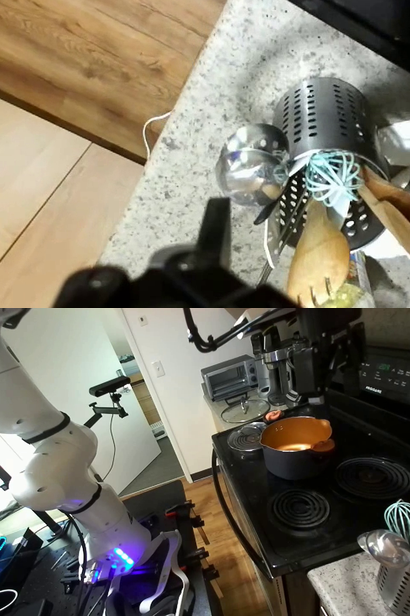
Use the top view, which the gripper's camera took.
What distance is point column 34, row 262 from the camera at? It's roughly 113.8cm from the lens.
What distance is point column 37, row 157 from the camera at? It's roughly 142.3cm from the lens.
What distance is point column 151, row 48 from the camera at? It's roughly 150.3cm from the lens.
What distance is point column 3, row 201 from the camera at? It's roughly 124.4cm from the lens.
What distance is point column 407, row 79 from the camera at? It's roughly 53.2cm from the lens.
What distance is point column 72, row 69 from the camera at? It's roughly 158.9cm from the lens.
